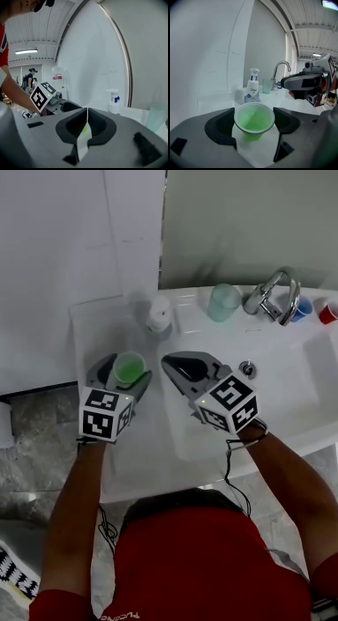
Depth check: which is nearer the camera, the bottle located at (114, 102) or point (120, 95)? bottle located at (114, 102)
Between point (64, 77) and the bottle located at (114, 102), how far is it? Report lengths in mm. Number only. 1068
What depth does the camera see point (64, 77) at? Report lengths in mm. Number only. 1049
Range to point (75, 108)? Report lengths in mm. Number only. 217
